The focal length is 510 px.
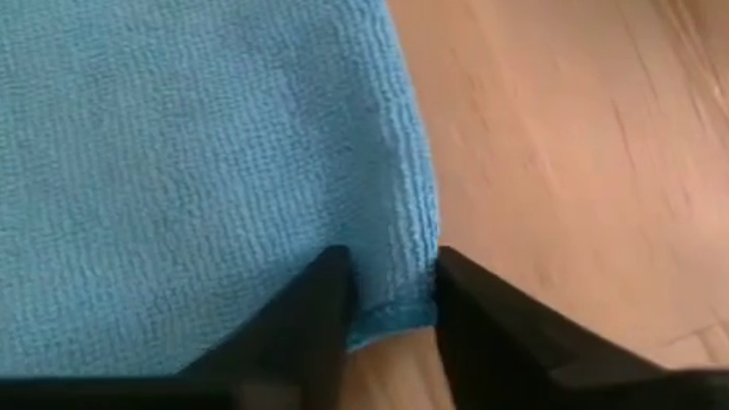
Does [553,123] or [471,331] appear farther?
[553,123]

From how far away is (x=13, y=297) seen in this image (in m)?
0.100

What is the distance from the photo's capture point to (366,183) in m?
0.107

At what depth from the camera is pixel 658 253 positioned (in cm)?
11.9

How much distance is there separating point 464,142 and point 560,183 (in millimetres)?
24

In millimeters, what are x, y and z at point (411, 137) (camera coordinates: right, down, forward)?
(10, -14, 106)

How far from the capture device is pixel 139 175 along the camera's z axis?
0.106 m

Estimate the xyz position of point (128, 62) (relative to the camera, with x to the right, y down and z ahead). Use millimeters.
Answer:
(-53, -32, 110)

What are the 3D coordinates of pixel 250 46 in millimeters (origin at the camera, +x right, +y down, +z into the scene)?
(-26, -36, 113)

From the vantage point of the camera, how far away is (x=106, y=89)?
4.28 inches

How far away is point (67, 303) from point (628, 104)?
133 millimetres

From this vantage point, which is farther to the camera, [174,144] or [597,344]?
[174,144]

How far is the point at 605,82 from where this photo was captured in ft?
0.407

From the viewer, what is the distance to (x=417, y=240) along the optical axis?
10.2cm

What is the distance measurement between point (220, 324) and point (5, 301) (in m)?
0.043

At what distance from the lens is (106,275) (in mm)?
102

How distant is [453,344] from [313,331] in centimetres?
3.2

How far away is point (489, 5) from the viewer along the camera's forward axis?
12.4 centimetres

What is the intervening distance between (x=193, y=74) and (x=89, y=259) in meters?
0.045

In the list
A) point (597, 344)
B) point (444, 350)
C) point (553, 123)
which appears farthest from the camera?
point (553, 123)

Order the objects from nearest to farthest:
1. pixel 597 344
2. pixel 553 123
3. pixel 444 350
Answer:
pixel 597 344 → pixel 444 350 → pixel 553 123

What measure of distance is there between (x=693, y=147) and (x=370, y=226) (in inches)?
3.22

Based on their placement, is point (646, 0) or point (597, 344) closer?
point (597, 344)
